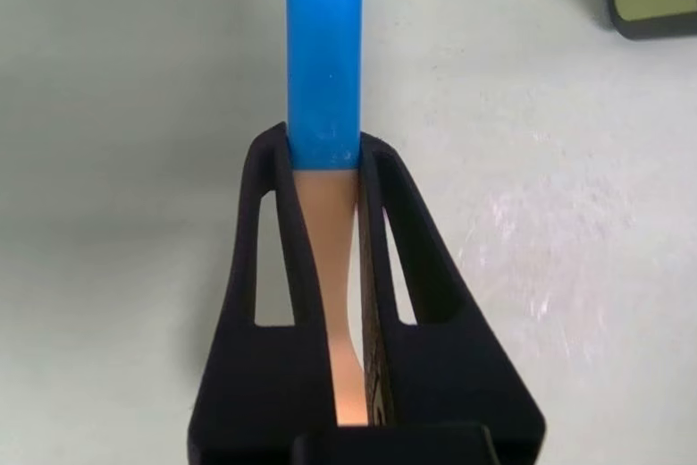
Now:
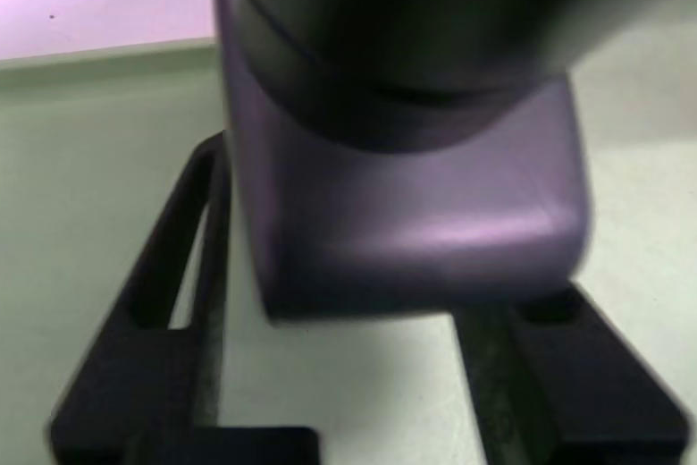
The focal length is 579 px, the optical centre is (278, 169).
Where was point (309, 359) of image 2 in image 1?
[615, 96]
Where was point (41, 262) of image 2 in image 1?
out of view
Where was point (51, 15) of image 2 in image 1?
out of view
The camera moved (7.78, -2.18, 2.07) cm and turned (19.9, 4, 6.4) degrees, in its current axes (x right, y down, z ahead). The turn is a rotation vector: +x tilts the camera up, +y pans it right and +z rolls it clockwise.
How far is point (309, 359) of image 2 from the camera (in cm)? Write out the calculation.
In image 1: (615, 96)
Lens distortion: small
Corrected for the turn = (615, 96) rotated by (-19.9, -4, -6.4) degrees = (566, 264)
Parallax in x = 566 − 309 = 257 px
Pixels from centre = 566 − 278 = 288 px
Depth = (focal length × move right − pixels from centre × move ahead) ÷ parallax = (579 × 7.78 − 288 × 2.07) ÷ 257 = (4504.62 − 596.16) ÷ 257 = 3908.46 ÷ 257 = 15.2 cm
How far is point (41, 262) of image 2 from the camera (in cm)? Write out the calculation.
In image 1: out of view, so can't triangulate
Estimated depth ≈ 15.3 cm
